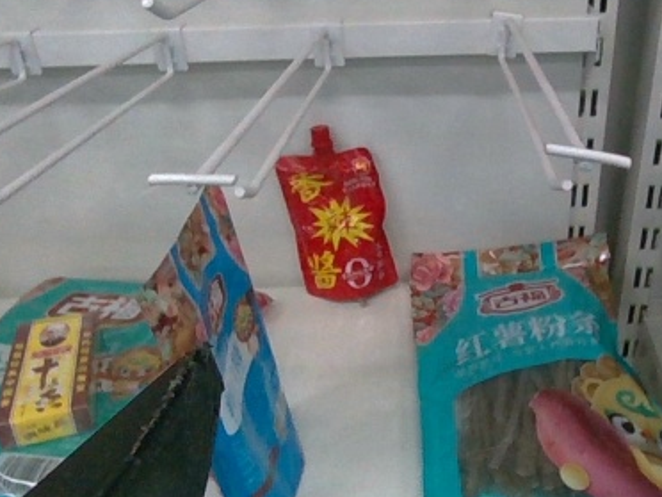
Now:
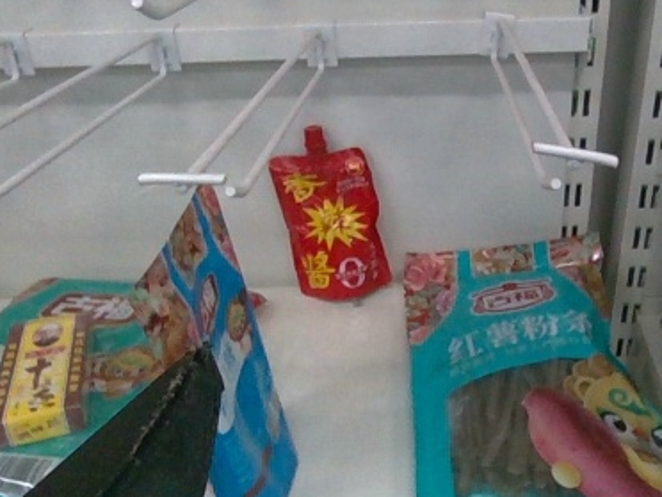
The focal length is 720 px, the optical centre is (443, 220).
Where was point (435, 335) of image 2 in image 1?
[441, 336]
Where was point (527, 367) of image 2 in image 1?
[535, 369]
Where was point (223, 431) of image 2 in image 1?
[230, 432]
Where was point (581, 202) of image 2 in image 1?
[587, 202]
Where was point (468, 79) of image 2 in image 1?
[476, 79]
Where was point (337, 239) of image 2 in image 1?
[343, 239]
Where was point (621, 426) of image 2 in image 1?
[630, 428]
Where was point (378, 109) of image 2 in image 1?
[384, 109]
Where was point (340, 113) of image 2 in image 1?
[347, 112]
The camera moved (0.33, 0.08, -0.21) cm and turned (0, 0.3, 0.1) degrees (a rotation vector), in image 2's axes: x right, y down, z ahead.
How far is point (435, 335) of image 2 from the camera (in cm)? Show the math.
Match in image 1: (441, 336)
Lens distortion: small
With the camera's turn undone = (441, 336) rotated by (0, -0.3, -0.1) degrees = (437, 336)
Shift in x = 437 - 435 = 2 px, too small to triangulate
Depth ≈ 64.6 cm
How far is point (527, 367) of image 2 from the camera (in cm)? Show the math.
Match in image 1: (535, 369)
Lens distortion: small
With the camera's turn undone = (535, 369) rotated by (0, -0.3, -0.1) degrees = (531, 369)
Shift in x = 531 - 527 = 4 px, too small to triangulate
Depth ≈ 56.8 cm
